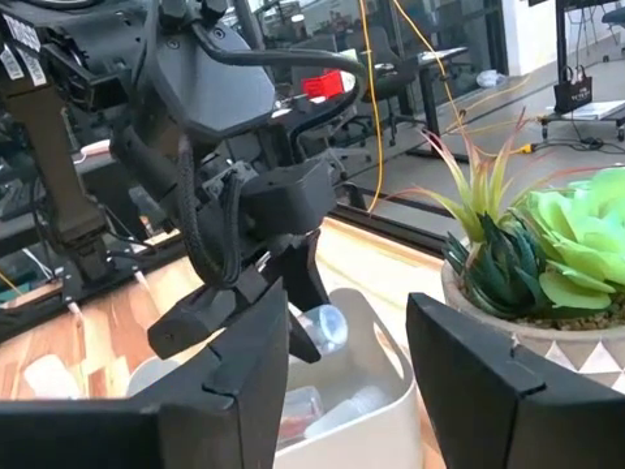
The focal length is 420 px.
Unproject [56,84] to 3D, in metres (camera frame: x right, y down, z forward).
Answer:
(-0.153, -0.090, 0.252)

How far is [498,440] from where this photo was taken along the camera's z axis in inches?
2.53

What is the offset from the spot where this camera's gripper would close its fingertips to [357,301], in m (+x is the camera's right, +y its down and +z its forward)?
(0.025, 0.035, 0.232)

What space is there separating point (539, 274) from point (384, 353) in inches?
5.86

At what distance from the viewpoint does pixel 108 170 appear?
1.16 m

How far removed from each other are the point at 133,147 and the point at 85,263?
0.51 metres

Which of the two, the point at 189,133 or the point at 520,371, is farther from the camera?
the point at 189,133

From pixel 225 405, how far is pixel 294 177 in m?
0.20

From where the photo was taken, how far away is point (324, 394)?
35.6cm

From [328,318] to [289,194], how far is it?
11.5cm

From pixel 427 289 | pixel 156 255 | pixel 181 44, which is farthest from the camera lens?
pixel 156 255

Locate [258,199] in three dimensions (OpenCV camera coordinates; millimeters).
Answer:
(-32, -21, 257)

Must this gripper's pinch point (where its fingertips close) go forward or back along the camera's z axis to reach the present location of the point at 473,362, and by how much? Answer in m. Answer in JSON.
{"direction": "back", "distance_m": 0.038}

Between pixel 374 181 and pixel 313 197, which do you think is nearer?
pixel 313 197

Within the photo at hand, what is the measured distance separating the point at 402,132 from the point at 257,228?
3905mm

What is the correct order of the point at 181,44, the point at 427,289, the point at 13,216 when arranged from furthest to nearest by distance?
the point at 13,216 → the point at 427,289 → the point at 181,44

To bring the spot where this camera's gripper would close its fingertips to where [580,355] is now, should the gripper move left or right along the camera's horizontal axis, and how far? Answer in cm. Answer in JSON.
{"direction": "right", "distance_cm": 10.8}

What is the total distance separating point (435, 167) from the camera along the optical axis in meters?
3.46

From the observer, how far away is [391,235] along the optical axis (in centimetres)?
60.8

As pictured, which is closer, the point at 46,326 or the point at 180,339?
the point at 180,339

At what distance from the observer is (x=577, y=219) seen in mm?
205

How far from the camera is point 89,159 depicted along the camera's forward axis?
1220 millimetres

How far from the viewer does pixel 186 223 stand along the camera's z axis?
0.24 m

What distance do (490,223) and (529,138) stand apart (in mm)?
3648

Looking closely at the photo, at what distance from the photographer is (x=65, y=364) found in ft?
1.77

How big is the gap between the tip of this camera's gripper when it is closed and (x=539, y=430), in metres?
0.06

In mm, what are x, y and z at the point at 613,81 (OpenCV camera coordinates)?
(2382, -1209, 3310)
